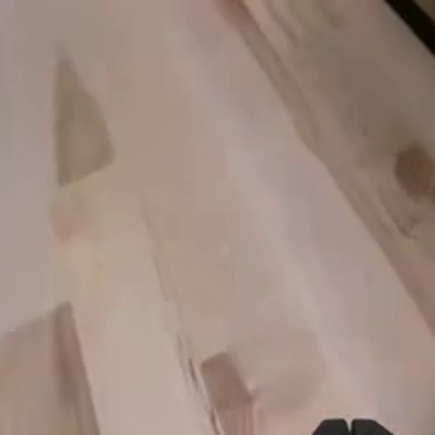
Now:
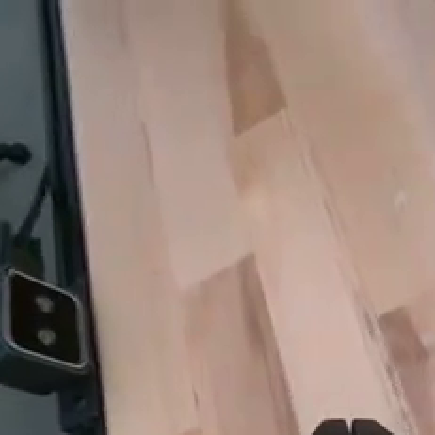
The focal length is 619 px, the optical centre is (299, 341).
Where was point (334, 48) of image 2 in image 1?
[165, 110]
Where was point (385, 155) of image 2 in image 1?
[212, 208]
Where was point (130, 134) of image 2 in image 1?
out of view
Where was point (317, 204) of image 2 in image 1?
[141, 253]
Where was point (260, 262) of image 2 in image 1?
[77, 312]
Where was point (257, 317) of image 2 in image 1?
[70, 368]
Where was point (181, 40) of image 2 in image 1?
[7, 95]
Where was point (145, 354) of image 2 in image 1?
out of view
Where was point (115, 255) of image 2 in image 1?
out of view
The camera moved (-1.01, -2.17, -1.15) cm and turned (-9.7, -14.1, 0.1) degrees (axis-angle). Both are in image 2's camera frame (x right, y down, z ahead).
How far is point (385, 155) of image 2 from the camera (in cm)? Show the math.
Same point in image 1: (212, 208)
Lens distortion: small
With the camera's turn undone = (212, 208) rotated by (9.7, 14.1, -0.1) degrees = (365, 93)
Shift in y = 93 - 155 = -62 px
Pixels from centre = 93 - 341 = -248 px
Depth = (focal length × move down - pixels from centre × move ahead) / shift = (619 × (-2.17) - (-248) × (-1.15)) / (-62) = (-1343.23 - 285.2) / (-62) = -1628.43 / (-62) = 26.3 cm
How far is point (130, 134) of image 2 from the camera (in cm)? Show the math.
Same point in image 1: out of view, so can't triangulate
Estimated depth ≈ 35.2 cm
